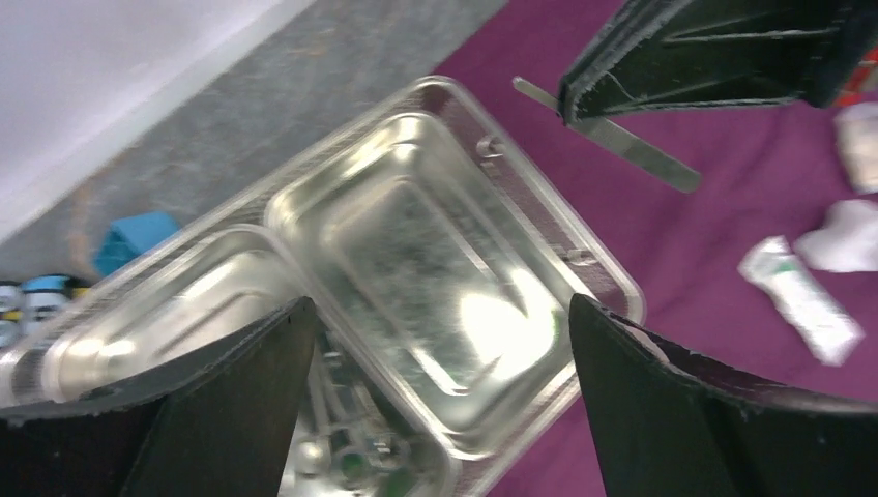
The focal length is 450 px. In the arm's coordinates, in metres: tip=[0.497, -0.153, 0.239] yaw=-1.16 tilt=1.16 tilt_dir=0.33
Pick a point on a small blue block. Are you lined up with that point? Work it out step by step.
Small blue block: at (138, 232)
Where the gripper would land if it went straight down: (391, 346)
Error right in the image ≈ -0.180 m
Error up in the image ≈ 0.074 m
Image right, in the arm's axes = (cos(yaw), sin(yaw)) = (cos(-1.16), sin(-1.16)) = (0.399, -0.917)
Image up, in the arm's axes = (-sin(yaw), cos(yaw)) = (0.917, 0.399)
Move = error right × image right + error up × image up = -0.180 × (0.399, -0.917) + 0.074 × (0.917, 0.399) = (-0.004, 0.195) m
New position = tip + move = (0.497, -0.153) + (-0.004, 0.195) = (0.493, 0.042) m
Length of the move = √((-0.004)² + 0.195²) = 0.195 m
Lined up (within 0.02 m)? 0.195 ≥ 0.02, so no
